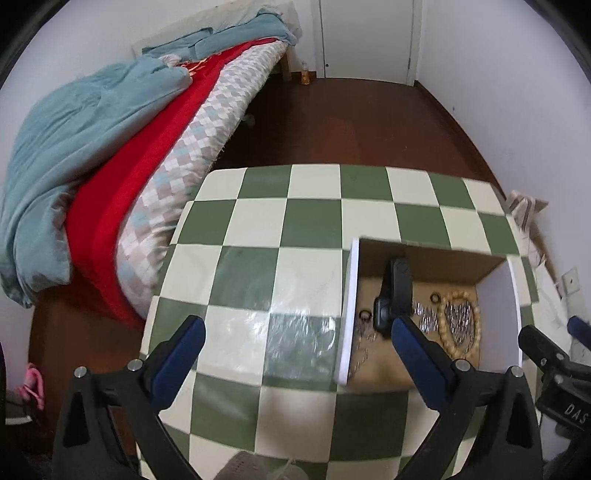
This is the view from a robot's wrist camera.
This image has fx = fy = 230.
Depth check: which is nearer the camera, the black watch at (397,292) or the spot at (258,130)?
the black watch at (397,292)
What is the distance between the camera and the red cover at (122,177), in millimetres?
325 mm
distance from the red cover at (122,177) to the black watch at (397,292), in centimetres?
48.1 cm
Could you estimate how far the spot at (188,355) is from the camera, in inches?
3.5 in
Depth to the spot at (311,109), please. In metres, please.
1.300 m
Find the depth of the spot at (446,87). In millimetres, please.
1041 mm
